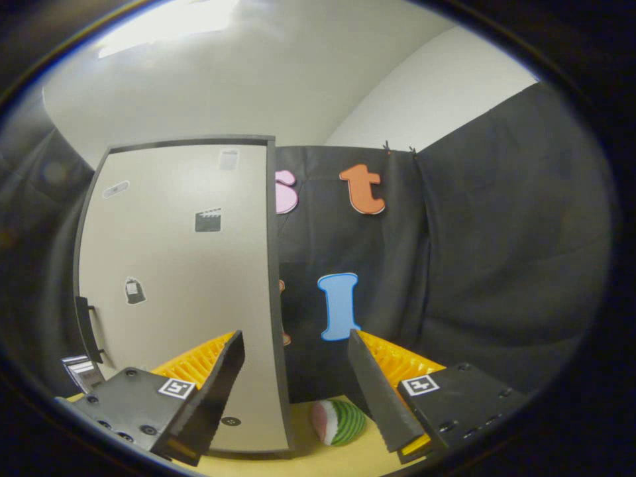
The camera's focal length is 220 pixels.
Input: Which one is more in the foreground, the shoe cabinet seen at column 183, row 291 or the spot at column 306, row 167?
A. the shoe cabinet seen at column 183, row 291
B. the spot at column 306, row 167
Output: A. the shoe cabinet seen at column 183, row 291
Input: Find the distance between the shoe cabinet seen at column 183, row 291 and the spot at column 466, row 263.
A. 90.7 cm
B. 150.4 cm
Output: A. 90.7 cm
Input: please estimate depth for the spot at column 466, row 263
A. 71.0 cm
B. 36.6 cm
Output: A. 71.0 cm
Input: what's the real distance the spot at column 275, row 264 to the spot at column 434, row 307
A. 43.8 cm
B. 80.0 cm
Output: B. 80.0 cm
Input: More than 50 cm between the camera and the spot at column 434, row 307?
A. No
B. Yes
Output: B. Yes
